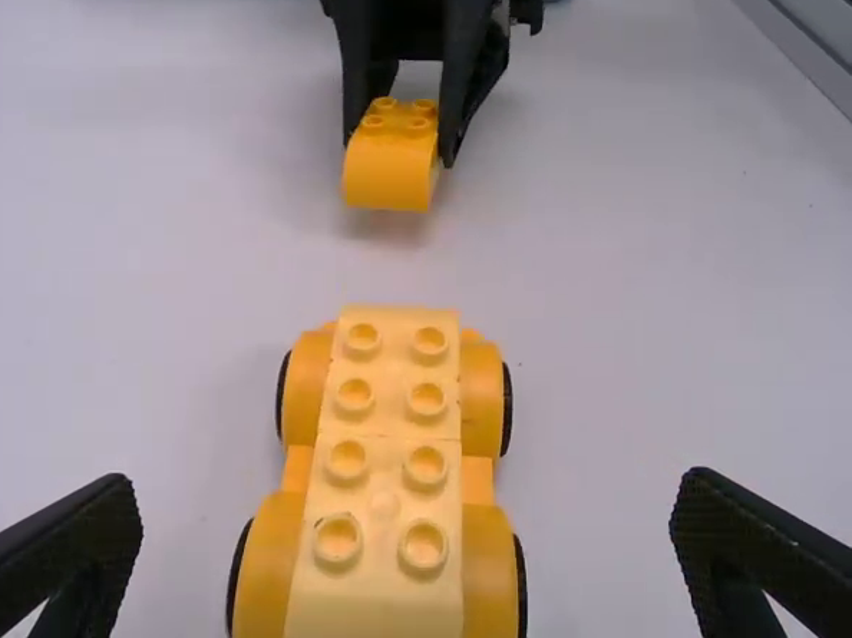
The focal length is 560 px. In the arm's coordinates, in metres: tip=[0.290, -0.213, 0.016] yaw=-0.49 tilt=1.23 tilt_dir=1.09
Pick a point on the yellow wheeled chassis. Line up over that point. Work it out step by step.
Yellow wheeled chassis: pixel (386, 482)
Going straight down, the gripper lands at: (410, 537)
Error right in the image ≈ -0.004 m
Error up in the image ≈ 0.012 m
Image right, in the arm's axes = (cos(yaw), sin(yaw)) = (cos(-0.49), sin(-0.49)) = (0.882, -0.471)
Image up, in the arm's axes = (-sin(yaw), cos(yaw)) = (0.471, 0.882)
Move = error right × image right + error up × image up = -0.004 × (0.882, -0.471) + 0.012 × (0.471, 0.882) = (0.002, 0.012) m
Target = tip + move = (0.290, -0.213) + (0.002, 0.012) = (0.292, -0.201) m
Length of the move = √(0.002² + 0.012²) = 0.012 m
Lined up before moving (within 0.02 m)? 0.012 < 0.02, so yes
